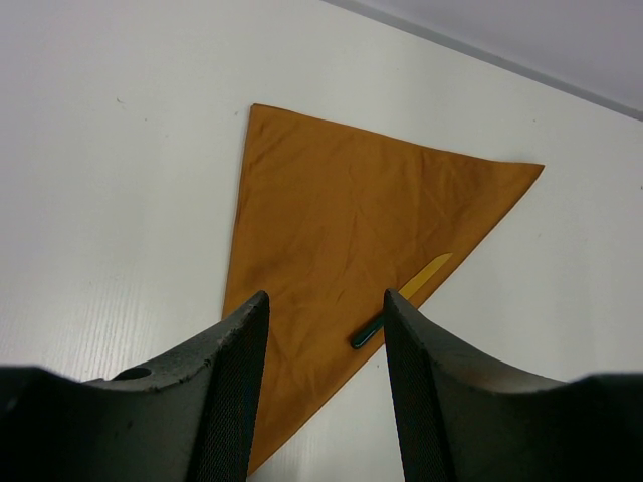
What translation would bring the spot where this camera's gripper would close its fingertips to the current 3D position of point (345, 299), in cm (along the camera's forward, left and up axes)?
(34.1, -2.4, -5.2)

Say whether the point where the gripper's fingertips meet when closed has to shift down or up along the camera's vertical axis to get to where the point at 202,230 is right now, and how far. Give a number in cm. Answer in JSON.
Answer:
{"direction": "up", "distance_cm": 3.3}

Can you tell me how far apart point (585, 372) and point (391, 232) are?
15.39 inches

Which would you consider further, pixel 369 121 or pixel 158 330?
pixel 369 121

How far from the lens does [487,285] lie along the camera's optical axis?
0.570 meters

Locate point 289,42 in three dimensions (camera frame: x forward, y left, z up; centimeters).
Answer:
(52.8, 5.0, 27.1)

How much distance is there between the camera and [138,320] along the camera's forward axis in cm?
40.9

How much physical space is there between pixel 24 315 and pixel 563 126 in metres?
0.820

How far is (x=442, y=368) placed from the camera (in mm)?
76

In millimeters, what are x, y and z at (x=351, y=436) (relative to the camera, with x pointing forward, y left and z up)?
(466, -29, -230)

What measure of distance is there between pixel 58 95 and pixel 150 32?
0.425 feet

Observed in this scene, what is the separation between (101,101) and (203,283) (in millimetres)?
232

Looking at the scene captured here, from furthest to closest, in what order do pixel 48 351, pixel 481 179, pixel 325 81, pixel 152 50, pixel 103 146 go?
pixel 481 179 → pixel 325 81 → pixel 152 50 → pixel 103 146 → pixel 48 351

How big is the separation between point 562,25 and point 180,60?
569 mm

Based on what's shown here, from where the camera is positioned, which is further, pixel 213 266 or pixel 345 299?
pixel 345 299

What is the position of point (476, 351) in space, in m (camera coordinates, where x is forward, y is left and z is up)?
(0.088, -0.034, -0.024)

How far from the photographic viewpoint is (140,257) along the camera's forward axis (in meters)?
0.420

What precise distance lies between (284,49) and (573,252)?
0.549 m

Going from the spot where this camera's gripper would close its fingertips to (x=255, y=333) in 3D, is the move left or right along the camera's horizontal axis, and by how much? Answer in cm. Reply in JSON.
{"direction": "left", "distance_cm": 2.0}

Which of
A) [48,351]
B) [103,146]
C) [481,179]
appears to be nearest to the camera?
[48,351]

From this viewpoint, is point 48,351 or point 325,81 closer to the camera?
point 48,351

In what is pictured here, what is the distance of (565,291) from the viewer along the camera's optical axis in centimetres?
62.1

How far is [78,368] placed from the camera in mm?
385

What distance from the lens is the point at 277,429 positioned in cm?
43.4

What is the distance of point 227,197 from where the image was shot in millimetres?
463

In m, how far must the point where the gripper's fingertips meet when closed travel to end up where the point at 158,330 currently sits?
0.328

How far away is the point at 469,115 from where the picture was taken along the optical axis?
0.614 meters
